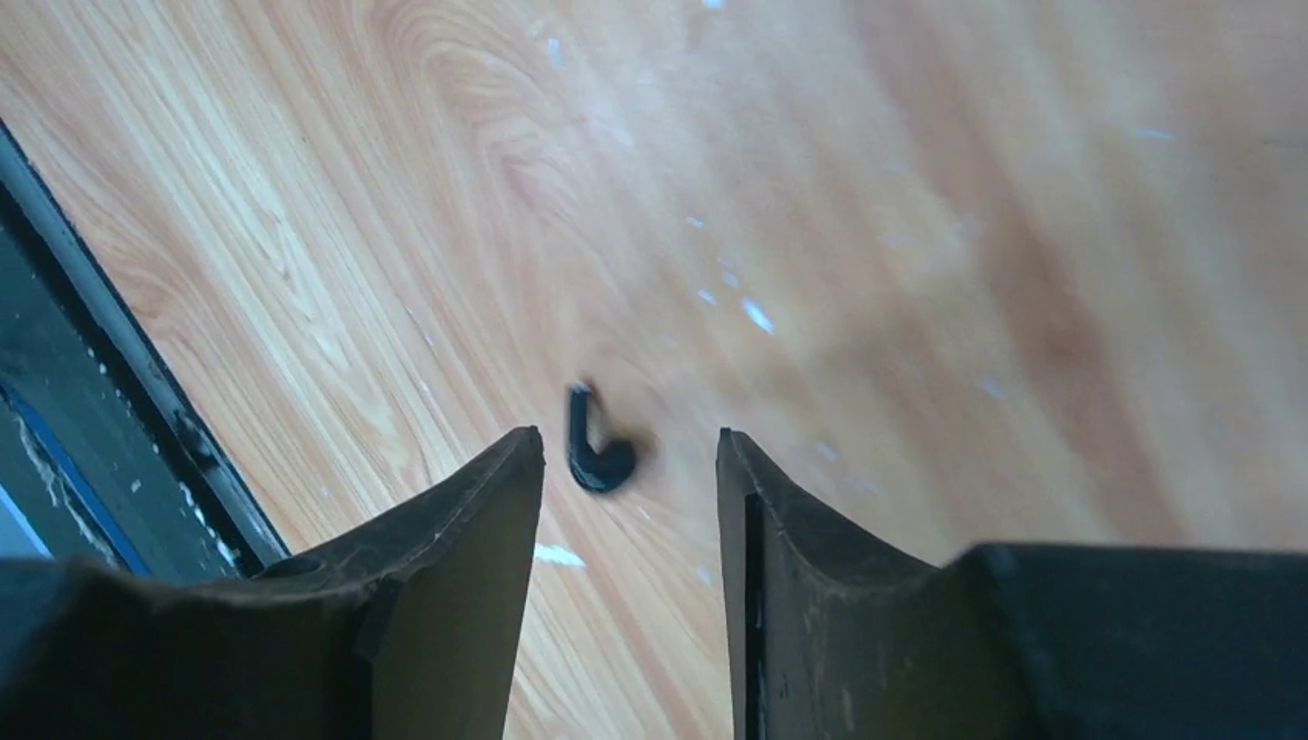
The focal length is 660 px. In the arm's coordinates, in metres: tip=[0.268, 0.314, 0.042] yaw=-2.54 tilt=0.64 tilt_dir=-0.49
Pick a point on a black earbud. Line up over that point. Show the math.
Black earbud: at (602, 466)
Spot straight below the gripper: (664, 398)
Error right in the image ≈ -0.017 m
Error up in the image ≈ -0.021 m
Image right, in the arm's axes = (cos(yaw), sin(yaw)) = (cos(-2.54), sin(-2.54)) = (-0.824, -0.566)
Image up, in the arm's axes = (-sin(yaw), cos(yaw)) = (0.566, -0.824)
Move = error right × image right + error up × image up = -0.017 × (-0.824, -0.566) + (-0.021) × (0.566, -0.824) = (0.002, 0.027) m
New position = tip + move = (0.268, 0.314) + (0.002, 0.027) = (0.270, 0.341) m
Distance to move = √(0.002² + 0.027²) = 0.027 m
Already lined up (within 0.02 m)? 0.027 ≥ 0.02, so no
